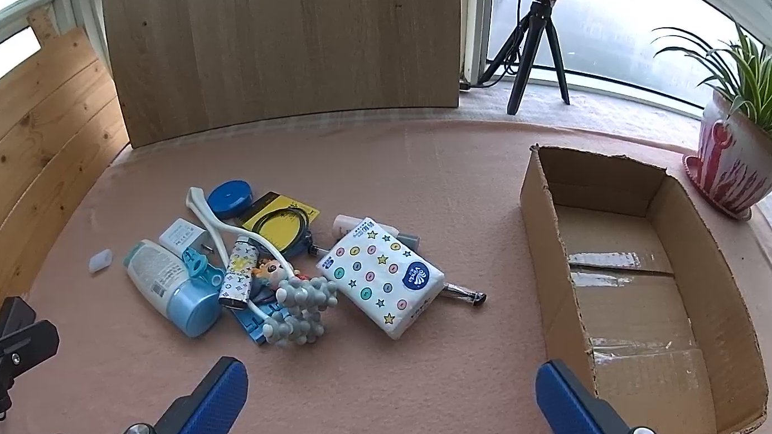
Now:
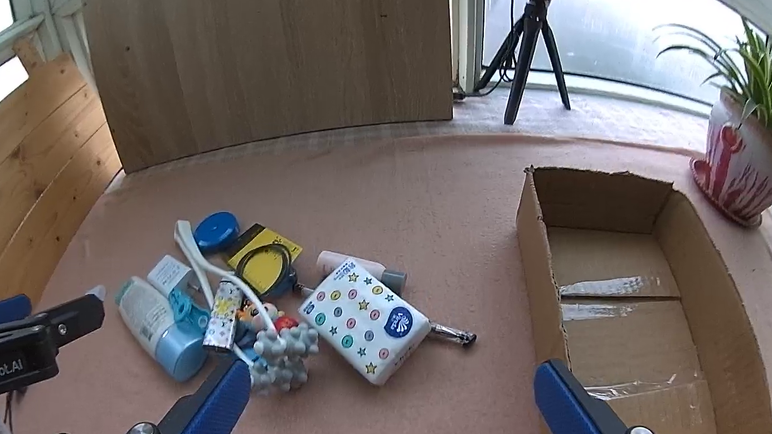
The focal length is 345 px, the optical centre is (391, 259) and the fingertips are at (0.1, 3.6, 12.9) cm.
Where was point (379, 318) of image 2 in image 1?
[398, 271]
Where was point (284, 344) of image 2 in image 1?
[306, 292]
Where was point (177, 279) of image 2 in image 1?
[191, 240]
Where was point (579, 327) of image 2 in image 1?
[582, 293]
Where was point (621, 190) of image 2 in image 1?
[619, 173]
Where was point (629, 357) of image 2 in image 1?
[628, 323]
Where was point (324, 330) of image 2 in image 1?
[342, 283]
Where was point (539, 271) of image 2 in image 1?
[545, 235]
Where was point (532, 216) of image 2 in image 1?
[538, 186]
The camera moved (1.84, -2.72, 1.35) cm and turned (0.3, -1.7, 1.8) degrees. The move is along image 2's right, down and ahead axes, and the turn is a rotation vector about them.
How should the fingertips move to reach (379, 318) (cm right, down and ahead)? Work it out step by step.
Same point in image 1: (398, 271)
Lens distortion: small
Without the rotation = (398, 271) rotated by (-0.3, 1.7, -1.8) degrees = (409, 272)
Parallax in y = 272 - 318 = -46 px
Pixels from centre = 272 - 259 = 13 px
Depth = (focal length * move down - pixels from centre * move ahead) / parallax = (345 * (-2.72) - 13 * 1.35) / (-46) = (-938.4 - 17.55) / (-46) = -955.95 / (-46) = 20.8 cm
Right of the camera = (x - centre x) * depth / focal length = (379 - 391) * 20.8 / 345 = -0.7 cm
Down from the camera = (y - centre y) * depth / focal length = (318 - 259) * 20.8 / 345 = 3.6 cm
Offset = (right, down, depth) - fingertips = (-0.7, 3.6, 20.8) - (0.1, 3.6, 12.9) = (-0.8, 0.0, 7.9) cm
If I closed now, would that point be between the fingertips? no
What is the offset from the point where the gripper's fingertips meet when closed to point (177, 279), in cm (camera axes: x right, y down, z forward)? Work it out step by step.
Same point in image 1: (191, 240)
Lens distortion: too large to triangulate
Depth by eye ~ 25.3 cm
Right of the camera ~ -18.2 cm
Down from the camera ~ 1.8 cm
Offset = (right, down, depth) - fingertips = (-18.2, 1.8, 25.3) - (0.1, 3.6, 12.9) = (-18.3, -1.8, 12.4) cm
If I closed now, would that point be between the fingertips? no
